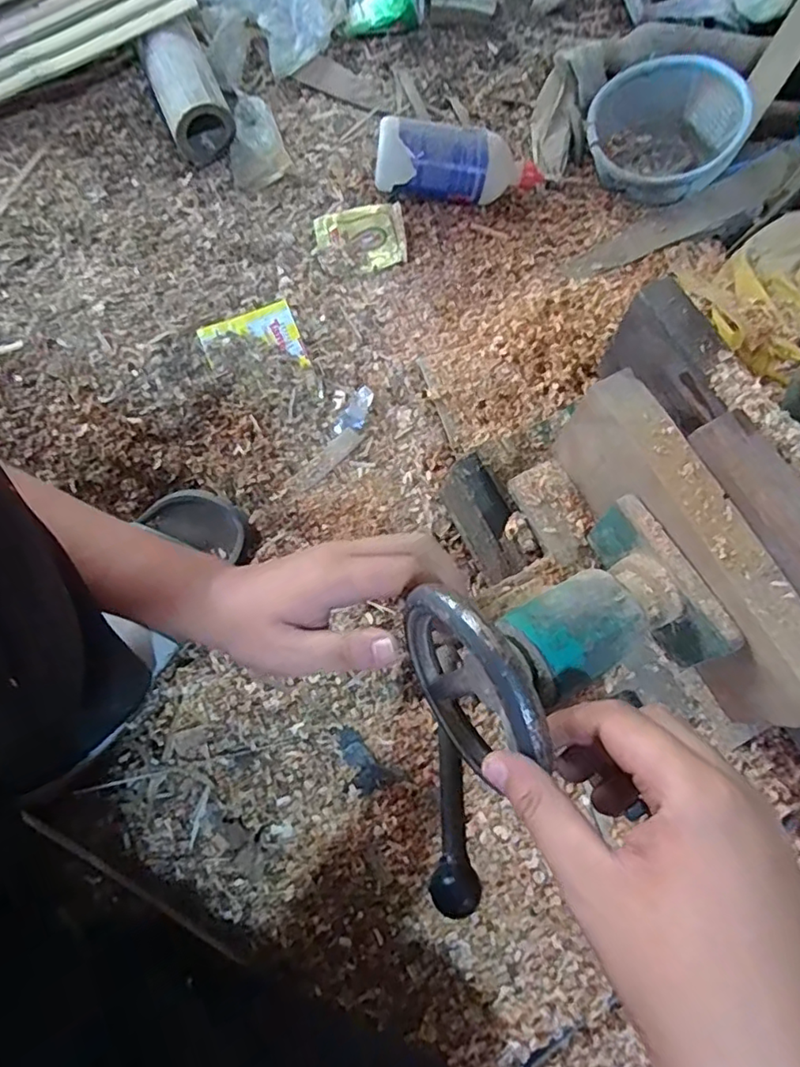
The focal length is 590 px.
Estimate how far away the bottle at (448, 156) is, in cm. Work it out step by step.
Opposite edges: (375, 160), (543, 177)
Actual size ≈ 19.0 cm
Size in pixels = sqrt((543 - 375)^2 + (177 - 160)^2) = 169 px
Depth = focal length * actual size / size in pixels = 590 * 19.0 / 169 = 66.3 cm
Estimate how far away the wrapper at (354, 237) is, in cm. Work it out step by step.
Opposite edges: (314, 237), (405, 237)
Actual size ≈ 10.2 cm
Size in pixels = 405 - 314 = 91 px
Depth = focal length * actual size / size in pixels = 590 * 10.2 / 91 = 66.1 cm
